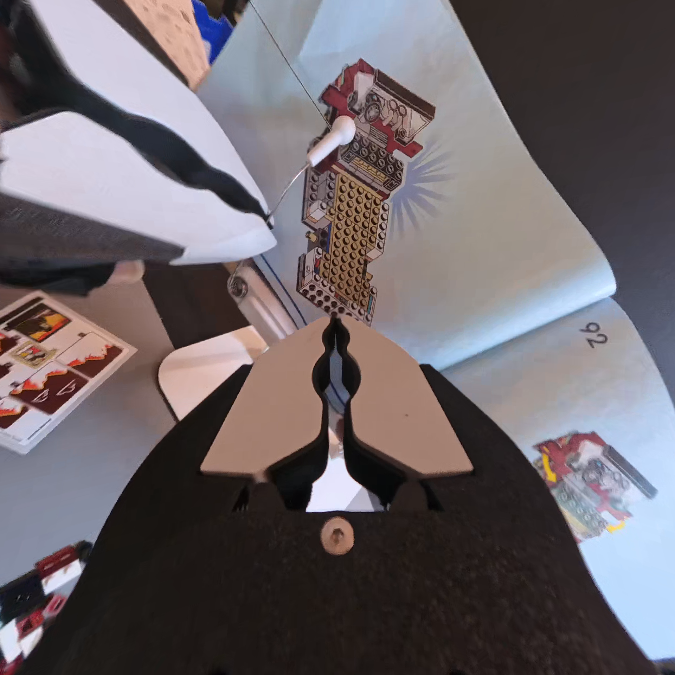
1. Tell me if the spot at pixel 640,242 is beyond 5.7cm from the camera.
Yes.
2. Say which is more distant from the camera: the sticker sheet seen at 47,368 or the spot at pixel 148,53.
sticker sheet seen at 47,368
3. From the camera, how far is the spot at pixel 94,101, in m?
0.078
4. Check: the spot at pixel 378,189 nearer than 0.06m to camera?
No.
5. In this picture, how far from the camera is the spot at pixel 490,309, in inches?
4.4
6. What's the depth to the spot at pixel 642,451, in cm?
10.7
